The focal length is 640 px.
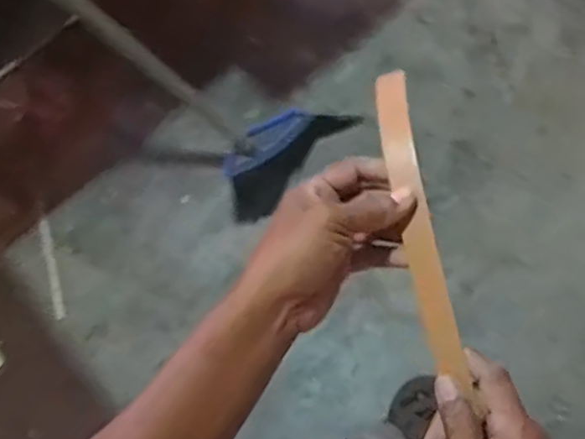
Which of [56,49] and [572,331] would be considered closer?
[572,331]

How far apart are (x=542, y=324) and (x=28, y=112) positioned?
1370 mm

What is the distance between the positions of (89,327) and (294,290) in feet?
4.394

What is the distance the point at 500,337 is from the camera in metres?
1.463

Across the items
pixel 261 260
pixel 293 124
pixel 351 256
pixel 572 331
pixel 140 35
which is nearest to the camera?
pixel 261 260

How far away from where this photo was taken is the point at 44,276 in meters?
1.660

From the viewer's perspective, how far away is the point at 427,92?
5.661ft

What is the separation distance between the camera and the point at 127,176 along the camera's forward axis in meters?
1.675

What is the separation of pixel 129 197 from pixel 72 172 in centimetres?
21.2

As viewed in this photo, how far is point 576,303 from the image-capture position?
1.480m

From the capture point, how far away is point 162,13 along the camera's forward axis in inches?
77.53

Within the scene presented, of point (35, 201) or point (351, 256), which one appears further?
point (35, 201)

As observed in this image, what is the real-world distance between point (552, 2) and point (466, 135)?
44.2 cm

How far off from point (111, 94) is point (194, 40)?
38.7cm

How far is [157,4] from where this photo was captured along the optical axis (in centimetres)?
194.9

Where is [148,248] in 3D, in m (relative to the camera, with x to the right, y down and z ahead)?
(-0.350, 0.072, 1.654)

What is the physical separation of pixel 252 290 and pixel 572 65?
1.500 meters

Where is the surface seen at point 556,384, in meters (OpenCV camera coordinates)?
(0.610, 0.382, 1.411)

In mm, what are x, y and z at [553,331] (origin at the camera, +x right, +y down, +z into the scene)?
(621, 266, 1461)

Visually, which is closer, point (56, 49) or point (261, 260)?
point (261, 260)

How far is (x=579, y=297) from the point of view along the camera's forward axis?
148.2cm

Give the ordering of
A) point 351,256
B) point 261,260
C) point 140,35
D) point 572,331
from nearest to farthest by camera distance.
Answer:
point 261,260, point 351,256, point 572,331, point 140,35

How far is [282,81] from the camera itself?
2.084 meters
